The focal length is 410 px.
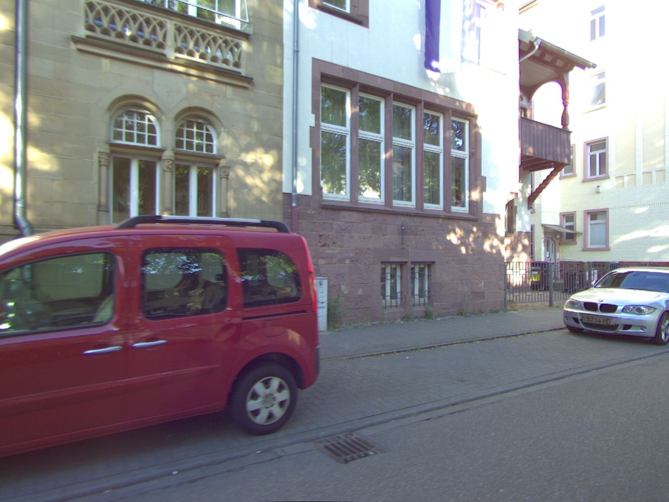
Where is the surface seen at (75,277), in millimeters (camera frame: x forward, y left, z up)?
(2916, 1905, -185)

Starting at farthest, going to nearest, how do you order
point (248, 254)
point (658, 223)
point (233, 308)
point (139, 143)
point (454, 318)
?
point (658, 223), point (454, 318), point (139, 143), point (248, 254), point (233, 308)

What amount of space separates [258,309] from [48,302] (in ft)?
5.15

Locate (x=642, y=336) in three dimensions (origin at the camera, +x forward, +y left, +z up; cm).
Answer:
(829, -591, -159)

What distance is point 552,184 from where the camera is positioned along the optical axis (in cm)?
2682

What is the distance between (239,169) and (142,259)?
4.57 metres

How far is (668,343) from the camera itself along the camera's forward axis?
810 cm

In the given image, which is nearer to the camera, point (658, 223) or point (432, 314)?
point (432, 314)

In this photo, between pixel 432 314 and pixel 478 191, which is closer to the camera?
pixel 432 314

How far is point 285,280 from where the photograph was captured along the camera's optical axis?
3.84 meters

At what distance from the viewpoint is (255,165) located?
302 inches

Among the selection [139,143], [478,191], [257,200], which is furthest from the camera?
[478,191]

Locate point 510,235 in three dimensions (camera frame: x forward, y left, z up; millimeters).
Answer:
(17772, -7366, 638)

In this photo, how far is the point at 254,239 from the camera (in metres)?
3.73

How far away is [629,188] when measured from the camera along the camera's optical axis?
77.8 ft

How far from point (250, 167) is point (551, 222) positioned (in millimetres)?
24336

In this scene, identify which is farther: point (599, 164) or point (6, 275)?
point (599, 164)

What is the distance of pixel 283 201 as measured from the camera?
7960 millimetres

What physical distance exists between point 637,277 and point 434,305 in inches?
198

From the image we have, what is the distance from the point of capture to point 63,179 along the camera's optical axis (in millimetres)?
5930

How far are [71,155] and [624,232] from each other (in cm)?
2685

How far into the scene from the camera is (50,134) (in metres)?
5.86

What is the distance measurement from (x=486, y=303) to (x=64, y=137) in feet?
33.4
